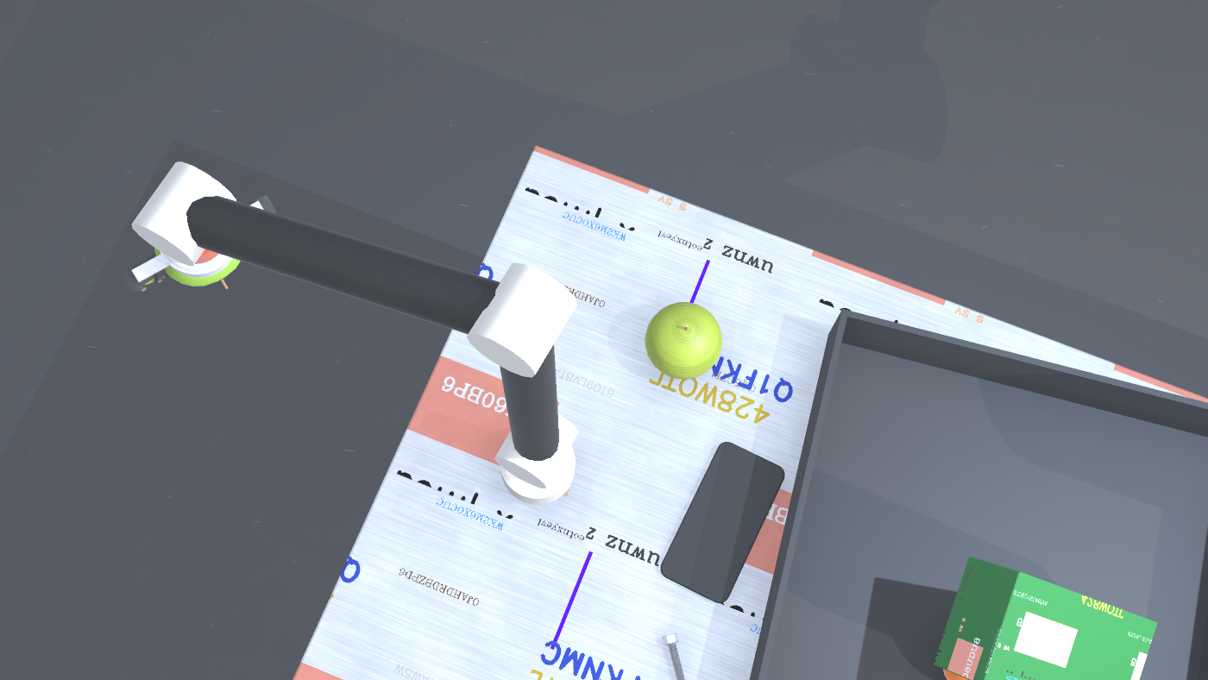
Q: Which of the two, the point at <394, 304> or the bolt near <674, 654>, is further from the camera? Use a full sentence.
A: Comparing how far the point at <394, 304> and the bolt near <674, 654> are from the camera, the farther is the bolt near <674, 654>.
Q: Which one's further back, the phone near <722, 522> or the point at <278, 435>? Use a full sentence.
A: Comparing how far the phone near <722, 522> and the point at <278, 435> are from the camera, the farther is the point at <278, 435>.
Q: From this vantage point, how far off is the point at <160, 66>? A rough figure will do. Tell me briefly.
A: The scene depth at the point at <160, 66> is 2.3 metres.
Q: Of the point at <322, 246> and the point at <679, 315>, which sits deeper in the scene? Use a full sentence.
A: Of the point at <322, 246> and the point at <679, 315>, the more distant from the viewpoint is the point at <679, 315>.
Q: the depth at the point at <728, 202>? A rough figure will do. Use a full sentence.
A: The estimated depth of the point at <728, 202> from the camera is 2.2 metres.
